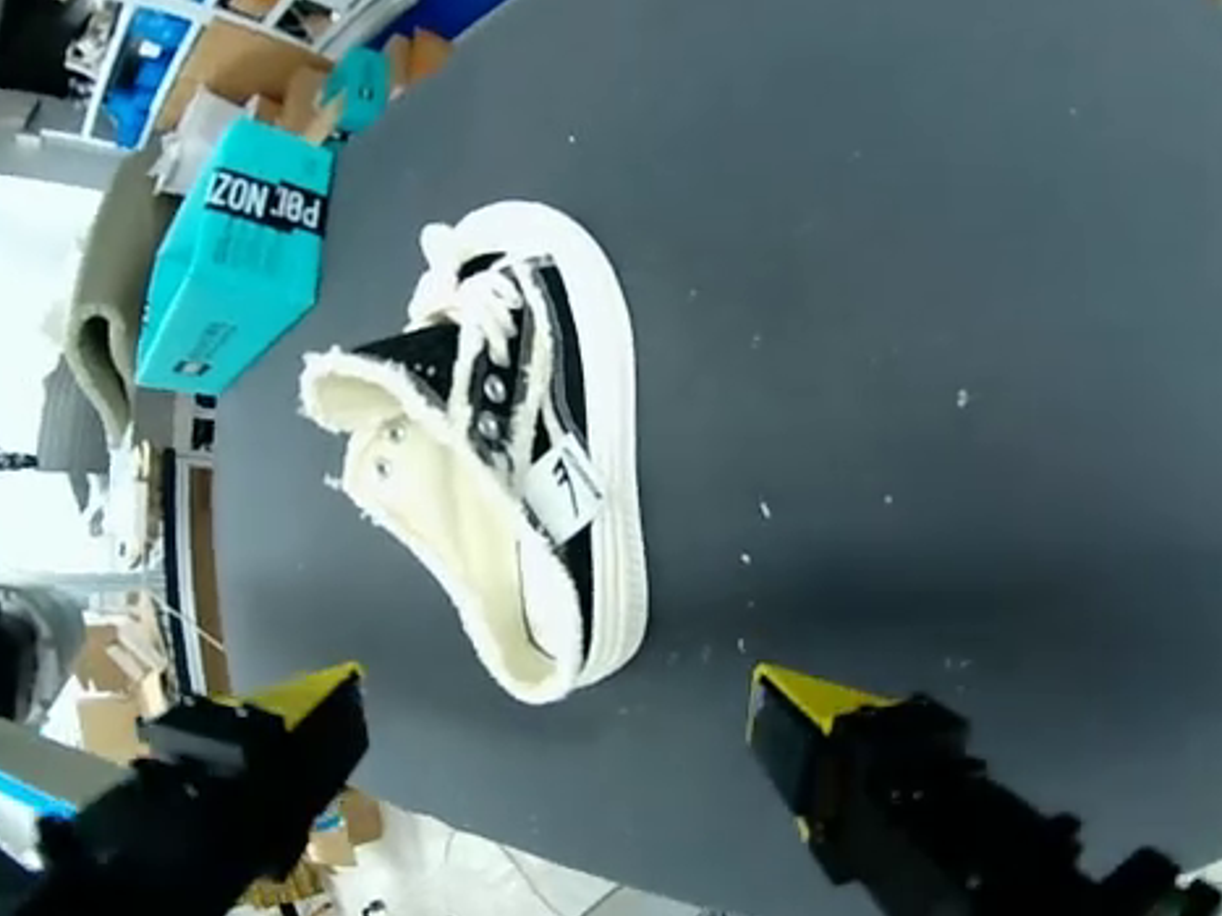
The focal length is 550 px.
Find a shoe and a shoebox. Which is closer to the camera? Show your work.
Shoe: at (490, 422), depth ≈ 21.1 cm
Shoebox: at (234, 281), depth ≈ 44.7 cm
Depths: 21.1 < 44.7
Answer: shoe
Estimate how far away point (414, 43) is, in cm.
143.0
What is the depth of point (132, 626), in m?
1.185
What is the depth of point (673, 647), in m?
0.244
